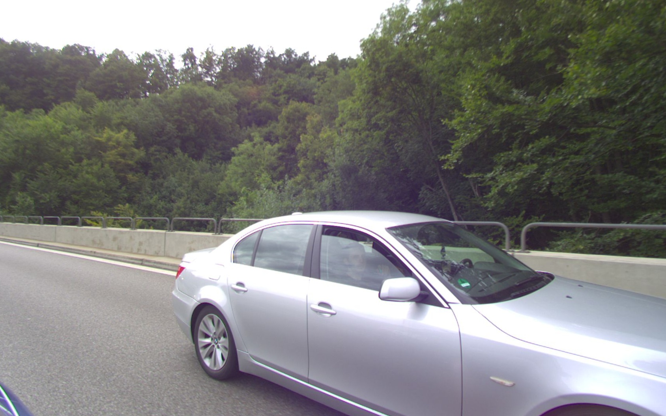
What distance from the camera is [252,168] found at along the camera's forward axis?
36.0 m

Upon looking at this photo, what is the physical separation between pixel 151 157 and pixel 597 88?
74.1 meters

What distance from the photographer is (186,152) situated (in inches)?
2929

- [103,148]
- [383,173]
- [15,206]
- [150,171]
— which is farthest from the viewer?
[150,171]

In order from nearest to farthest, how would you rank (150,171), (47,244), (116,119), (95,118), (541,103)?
(541,103) < (47,244) < (150,171) < (95,118) < (116,119)

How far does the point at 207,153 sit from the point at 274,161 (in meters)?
45.4

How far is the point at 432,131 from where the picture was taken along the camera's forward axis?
77.1 ft

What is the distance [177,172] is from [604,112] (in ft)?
210

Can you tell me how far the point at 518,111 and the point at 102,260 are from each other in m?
12.2

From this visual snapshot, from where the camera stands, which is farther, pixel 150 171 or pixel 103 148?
pixel 150 171

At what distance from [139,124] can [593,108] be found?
7257cm

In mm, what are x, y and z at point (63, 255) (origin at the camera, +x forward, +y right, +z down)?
(13260, -9284, 1581)

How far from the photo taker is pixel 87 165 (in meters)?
55.3

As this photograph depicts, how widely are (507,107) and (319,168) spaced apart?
1501 centimetres

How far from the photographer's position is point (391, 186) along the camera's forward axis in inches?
1005

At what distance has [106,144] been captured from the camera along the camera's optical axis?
59.9m

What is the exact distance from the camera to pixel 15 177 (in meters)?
49.1

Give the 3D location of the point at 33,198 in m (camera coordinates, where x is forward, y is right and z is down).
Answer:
(48.05, -37.52, -1.16)

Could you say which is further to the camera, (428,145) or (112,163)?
(112,163)

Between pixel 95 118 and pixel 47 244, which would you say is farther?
pixel 95 118

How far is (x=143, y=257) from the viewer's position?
11085mm

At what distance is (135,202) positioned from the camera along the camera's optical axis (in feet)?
187

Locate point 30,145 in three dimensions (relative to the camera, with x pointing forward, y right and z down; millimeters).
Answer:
(52508, -41501, -8341)
